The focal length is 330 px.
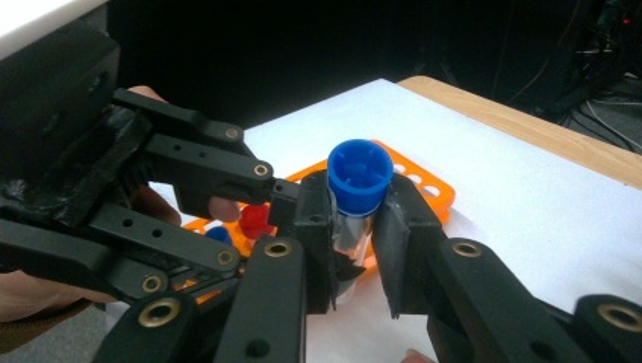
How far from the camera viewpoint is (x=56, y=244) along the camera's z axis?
3.65 inches

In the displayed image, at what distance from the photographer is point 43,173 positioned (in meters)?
0.104

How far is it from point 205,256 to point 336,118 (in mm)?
442

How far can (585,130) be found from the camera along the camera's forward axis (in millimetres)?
1437

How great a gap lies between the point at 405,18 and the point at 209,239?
1619mm

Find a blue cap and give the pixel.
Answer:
[361,176]

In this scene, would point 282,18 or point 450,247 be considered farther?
point 282,18

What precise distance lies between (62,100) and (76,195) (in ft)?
0.097

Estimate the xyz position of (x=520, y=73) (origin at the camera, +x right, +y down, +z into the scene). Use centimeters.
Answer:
(84.1, -45.3, 137.6)

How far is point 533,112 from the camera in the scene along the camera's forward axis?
1.481 meters

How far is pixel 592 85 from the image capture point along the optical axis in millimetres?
1549

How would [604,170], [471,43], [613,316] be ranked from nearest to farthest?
[613,316] → [604,170] → [471,43]

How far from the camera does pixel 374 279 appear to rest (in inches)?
11.47

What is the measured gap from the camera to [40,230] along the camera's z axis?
3.69 inches

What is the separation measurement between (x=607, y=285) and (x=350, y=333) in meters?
0.208

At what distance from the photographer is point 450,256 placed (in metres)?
0.061

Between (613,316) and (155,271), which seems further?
(155,271)

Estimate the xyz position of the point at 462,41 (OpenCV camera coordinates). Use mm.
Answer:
(623, -612, 1436)

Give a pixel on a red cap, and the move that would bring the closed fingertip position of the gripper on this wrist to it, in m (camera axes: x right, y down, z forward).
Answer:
(256, 220), offset (-0.046, 0.017, 0.082)
